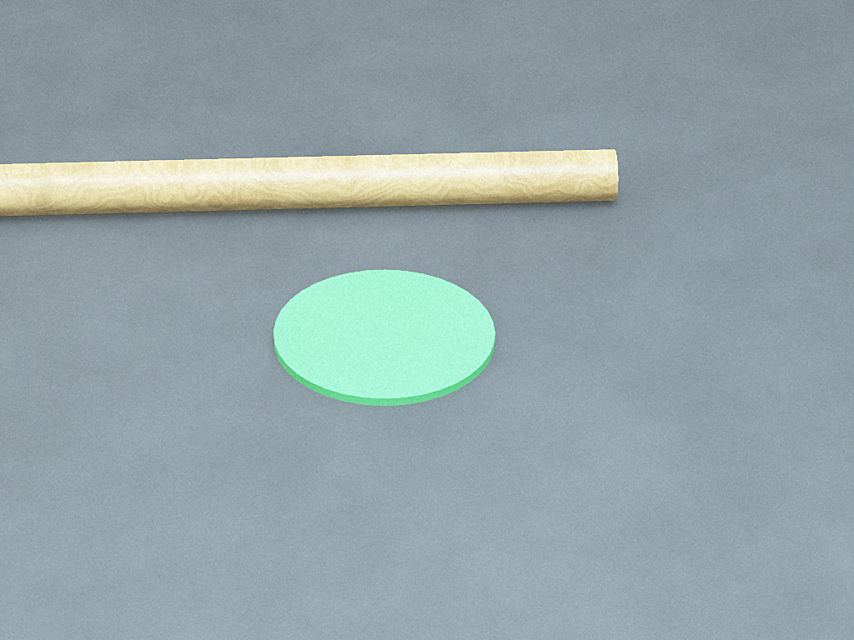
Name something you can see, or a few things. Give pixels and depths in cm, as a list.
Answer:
- coaster [384, 337]: 125.1 cm

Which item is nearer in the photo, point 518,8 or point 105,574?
point 105,574

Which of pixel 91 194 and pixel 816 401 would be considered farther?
pixel 91 194

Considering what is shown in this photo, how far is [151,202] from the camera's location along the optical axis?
4.349 feet

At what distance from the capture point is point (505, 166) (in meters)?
1.333

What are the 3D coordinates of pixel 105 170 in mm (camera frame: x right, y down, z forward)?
(-153, -71, 1324)

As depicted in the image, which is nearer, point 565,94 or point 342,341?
point 342,341

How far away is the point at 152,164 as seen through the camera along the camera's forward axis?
132.8 cm

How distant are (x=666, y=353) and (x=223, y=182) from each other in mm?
232

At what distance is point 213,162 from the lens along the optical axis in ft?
4.362

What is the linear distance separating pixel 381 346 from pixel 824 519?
21.8 cm

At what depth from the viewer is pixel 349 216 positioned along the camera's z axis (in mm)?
1339

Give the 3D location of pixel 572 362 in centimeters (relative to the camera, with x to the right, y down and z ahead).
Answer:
(6.5, 1.9, 124.4)

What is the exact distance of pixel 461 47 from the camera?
1.474 m

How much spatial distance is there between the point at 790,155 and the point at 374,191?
0.216 metres

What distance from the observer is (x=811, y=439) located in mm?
1200

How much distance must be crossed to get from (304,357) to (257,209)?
0.124m

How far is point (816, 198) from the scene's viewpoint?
53.41 inches
